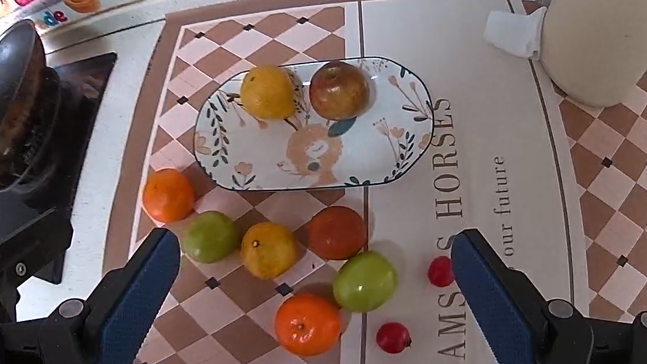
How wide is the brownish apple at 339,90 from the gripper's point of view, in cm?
6.3 centimeters
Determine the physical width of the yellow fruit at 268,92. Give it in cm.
6.0 centimeters
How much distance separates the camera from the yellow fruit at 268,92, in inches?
15.0 inches
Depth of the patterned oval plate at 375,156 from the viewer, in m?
0.381 meters
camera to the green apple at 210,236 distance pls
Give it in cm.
34.0 centimeters
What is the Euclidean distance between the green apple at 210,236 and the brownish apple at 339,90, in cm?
19.5 centimeters
